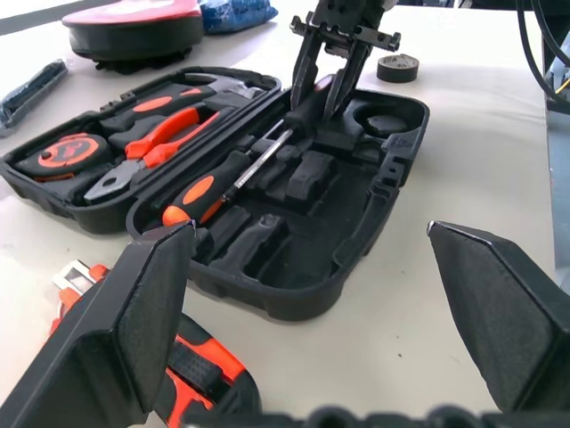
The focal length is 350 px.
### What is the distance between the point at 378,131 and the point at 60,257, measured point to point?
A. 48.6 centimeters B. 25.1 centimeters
B

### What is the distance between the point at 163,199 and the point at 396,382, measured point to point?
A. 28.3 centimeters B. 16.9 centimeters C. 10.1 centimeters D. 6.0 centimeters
B

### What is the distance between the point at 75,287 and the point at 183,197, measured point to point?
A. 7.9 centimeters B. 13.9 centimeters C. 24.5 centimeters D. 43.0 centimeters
A

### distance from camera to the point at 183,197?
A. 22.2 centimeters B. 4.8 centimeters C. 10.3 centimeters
A

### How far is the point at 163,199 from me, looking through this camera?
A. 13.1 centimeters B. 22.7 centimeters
B

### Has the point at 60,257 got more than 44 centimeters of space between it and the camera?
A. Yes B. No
B

